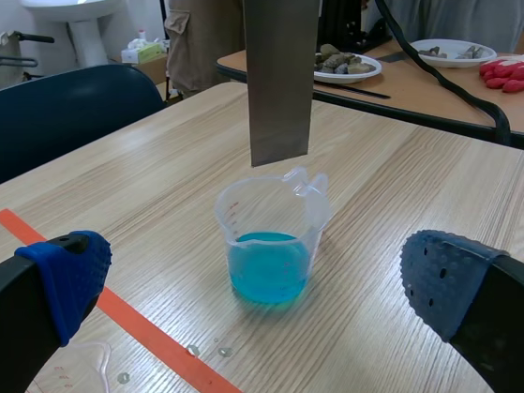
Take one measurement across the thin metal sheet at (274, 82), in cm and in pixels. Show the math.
Actual size ≈ 4.2 cm
Opposite edges: (247, 82), (312, 82)
Size in the image = 312 - 247 = 65 px
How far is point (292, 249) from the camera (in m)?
0.296
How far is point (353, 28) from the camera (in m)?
0.915
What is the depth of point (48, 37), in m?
2.282
